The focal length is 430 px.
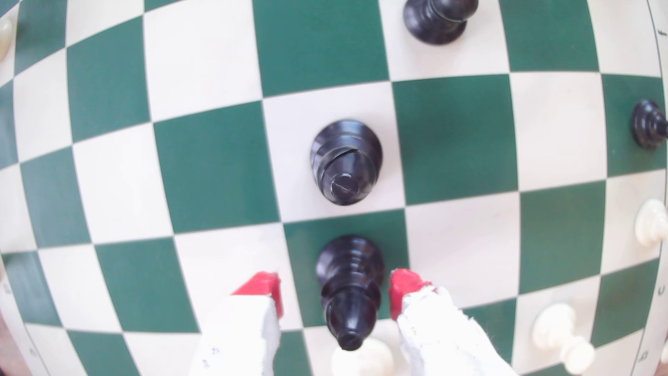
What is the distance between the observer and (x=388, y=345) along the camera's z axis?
14.0cm

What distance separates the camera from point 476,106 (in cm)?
12.2

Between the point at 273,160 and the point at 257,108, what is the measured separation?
0.016 m

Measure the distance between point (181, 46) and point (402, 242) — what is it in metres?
0.092

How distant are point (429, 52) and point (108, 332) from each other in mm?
158

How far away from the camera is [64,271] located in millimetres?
134

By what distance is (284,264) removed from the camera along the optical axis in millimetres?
133

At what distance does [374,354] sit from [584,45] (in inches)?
5.00

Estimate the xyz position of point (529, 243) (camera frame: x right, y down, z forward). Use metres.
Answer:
(0.059, 0.015, 0.132)

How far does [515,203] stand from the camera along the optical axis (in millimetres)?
129

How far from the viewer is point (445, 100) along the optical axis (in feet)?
0.398

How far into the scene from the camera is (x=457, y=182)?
0.127m

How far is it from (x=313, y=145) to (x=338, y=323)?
50 millimetres

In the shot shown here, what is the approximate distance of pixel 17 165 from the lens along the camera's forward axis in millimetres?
123

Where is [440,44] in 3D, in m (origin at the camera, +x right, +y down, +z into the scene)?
(0.026, -0.044, 0.116)

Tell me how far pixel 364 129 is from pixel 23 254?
15.7cm

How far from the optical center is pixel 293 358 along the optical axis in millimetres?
141

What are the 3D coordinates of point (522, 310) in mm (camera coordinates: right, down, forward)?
(61, 41, 138)
